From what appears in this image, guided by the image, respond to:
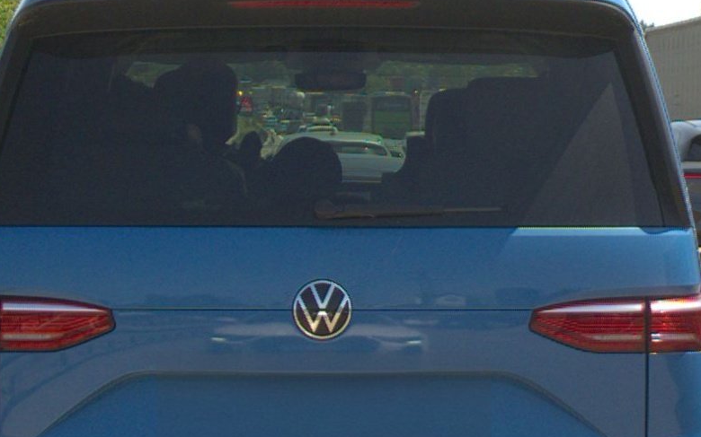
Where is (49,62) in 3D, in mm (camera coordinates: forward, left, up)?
(6933, 678, 349)

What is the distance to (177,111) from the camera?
7.43 metres

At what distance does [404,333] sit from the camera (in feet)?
22.3

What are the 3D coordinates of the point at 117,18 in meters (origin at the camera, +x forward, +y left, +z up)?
(6.86, 0.52, 0.44)

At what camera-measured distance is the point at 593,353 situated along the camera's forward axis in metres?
6.90

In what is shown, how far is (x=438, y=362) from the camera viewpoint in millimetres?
6791

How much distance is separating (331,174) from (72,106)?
2.43 feet

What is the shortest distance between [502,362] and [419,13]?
0.79 meters

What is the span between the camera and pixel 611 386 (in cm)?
680

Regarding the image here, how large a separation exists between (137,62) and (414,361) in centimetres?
91

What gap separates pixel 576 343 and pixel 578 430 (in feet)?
0.63

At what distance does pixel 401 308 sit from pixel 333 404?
0.96 feet

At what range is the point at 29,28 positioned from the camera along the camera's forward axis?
6830 mm

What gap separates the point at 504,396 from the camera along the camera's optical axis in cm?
685

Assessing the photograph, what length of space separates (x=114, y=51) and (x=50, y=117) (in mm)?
209

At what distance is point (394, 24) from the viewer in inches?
271

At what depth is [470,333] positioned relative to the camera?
6801 millimetres

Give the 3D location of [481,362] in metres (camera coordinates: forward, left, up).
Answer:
(6.77, -0.29, -0.31)
